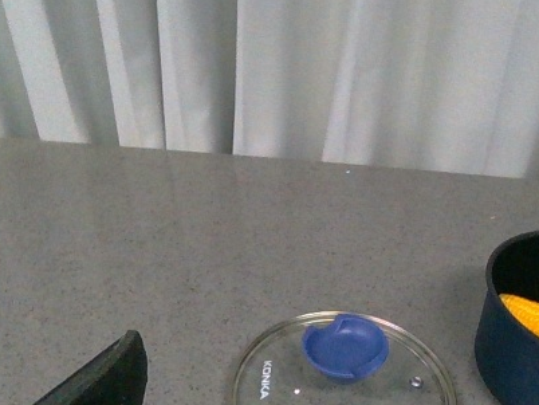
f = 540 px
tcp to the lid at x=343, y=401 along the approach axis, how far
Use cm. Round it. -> 21
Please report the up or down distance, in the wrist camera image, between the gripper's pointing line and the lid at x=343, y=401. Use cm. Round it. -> down: 23
